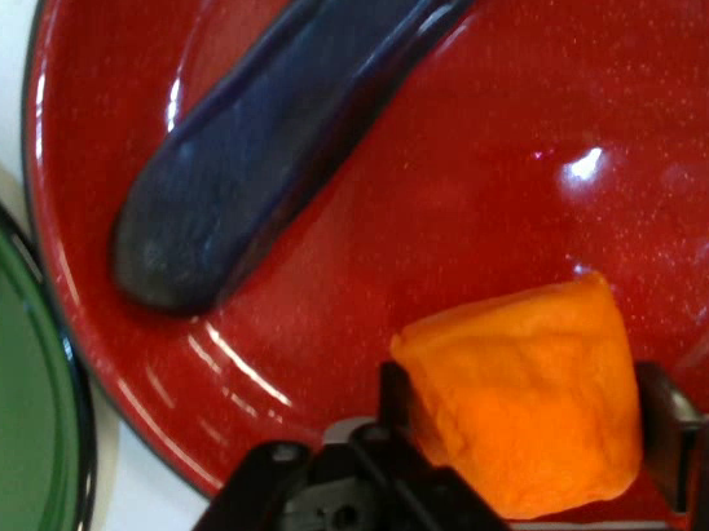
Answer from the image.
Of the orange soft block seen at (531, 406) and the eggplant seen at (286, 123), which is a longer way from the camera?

the eggplant

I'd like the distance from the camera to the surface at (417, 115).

24 centimeters

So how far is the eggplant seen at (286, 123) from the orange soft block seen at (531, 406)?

10 centimeters

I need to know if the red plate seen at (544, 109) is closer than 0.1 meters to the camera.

no

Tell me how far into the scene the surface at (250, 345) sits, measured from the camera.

26 centimeters

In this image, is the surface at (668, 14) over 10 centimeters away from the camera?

yes

